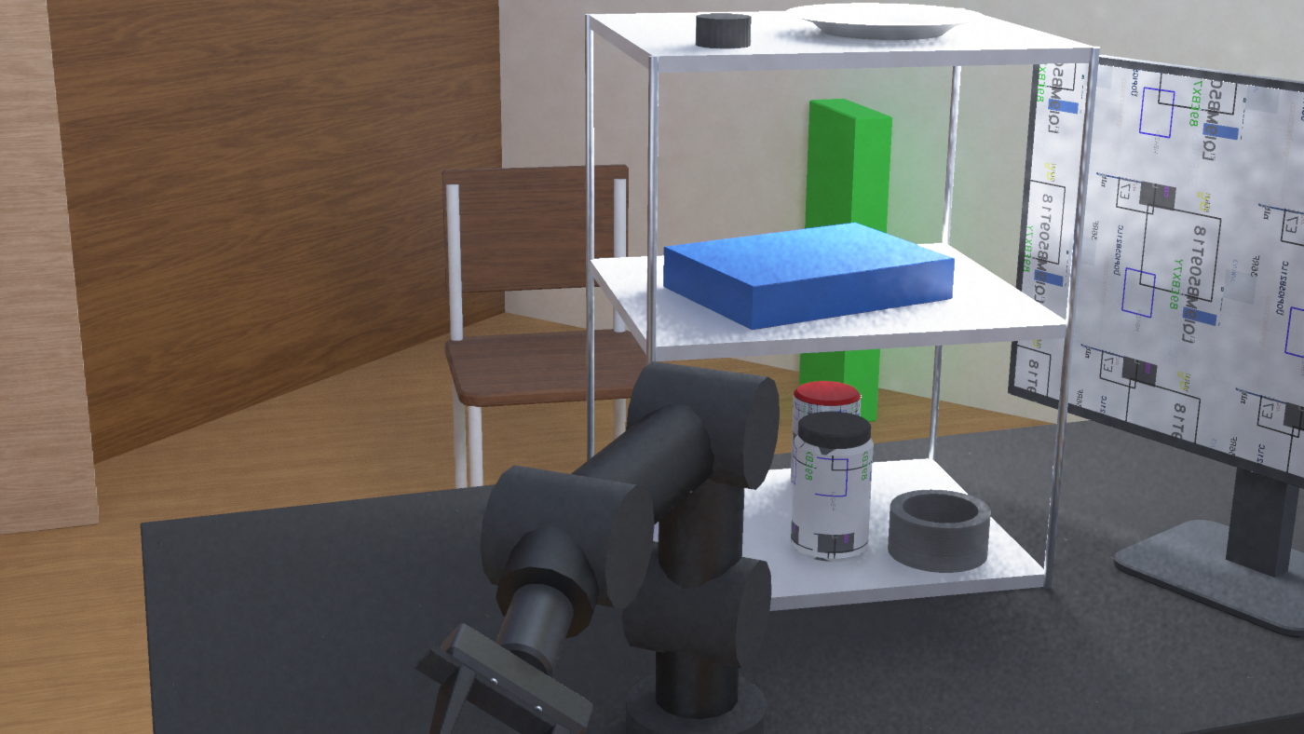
**Question:** distance from camera to the plate seen at column 884, row 17? In cm, please.
**Answer:** 165 centimetres

**Question:** I need the actual distance from the plate seen at column 884, row 17 to the box seen at column 807, row 275, not the on-screen one. In cm, please.
**Answer:** 28 centimetres

**Question:** What's the as-the-crow-flies distance from the jar seen at column 832, row 485 to the cap seen at column 723, row 31? In cm, please.
**Answer:** 47 centimetres

**Question:** Please determine how far apart the point at column 473, row 55 and the point at column 832, row 499 are. In cm, please.
**Answer:** 391 centimetres

**Question:** Estimate depth: the jar seen at column 832, row 485. In cm, please.
**Answer:** 165 centimetres

